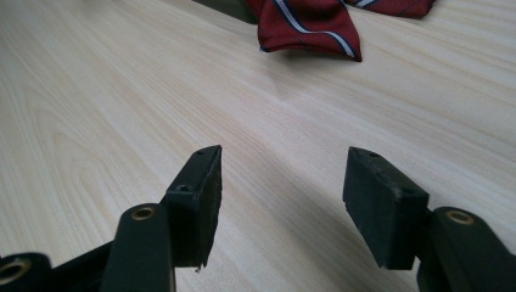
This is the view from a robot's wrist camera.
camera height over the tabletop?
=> 13.3 centimeters
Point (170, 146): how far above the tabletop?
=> 0.0 centimeters
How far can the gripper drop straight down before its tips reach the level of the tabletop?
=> 3.0 centimeters
